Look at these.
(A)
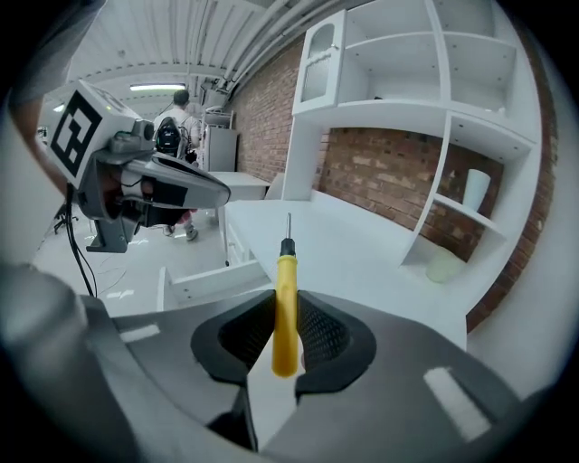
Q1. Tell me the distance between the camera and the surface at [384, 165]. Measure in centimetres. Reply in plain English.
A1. The surface at [384, 165] sits about 60.7cm away.

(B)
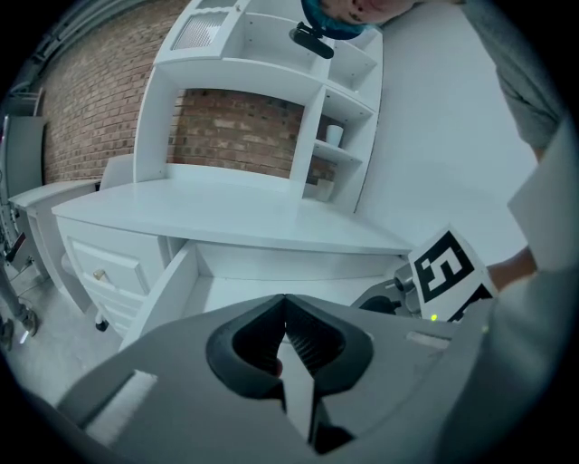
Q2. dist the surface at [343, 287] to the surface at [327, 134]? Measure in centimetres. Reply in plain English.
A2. They're about 65.9cm apart.

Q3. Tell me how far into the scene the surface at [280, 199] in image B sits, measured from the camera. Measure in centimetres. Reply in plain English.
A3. Close to 51.6cm.

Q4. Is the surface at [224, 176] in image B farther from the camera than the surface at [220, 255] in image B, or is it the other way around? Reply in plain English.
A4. The surface at [224, 176] in image B, it's more distant.

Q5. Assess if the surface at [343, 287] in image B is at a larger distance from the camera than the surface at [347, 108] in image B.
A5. No

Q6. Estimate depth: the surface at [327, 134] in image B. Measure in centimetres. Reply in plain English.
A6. That's 56.5cm.

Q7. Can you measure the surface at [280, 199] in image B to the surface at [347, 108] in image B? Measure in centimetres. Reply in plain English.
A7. That's roughly 56.4cm.

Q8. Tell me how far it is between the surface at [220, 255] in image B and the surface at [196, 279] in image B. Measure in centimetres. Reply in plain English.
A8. That's roughly 7.2cm.

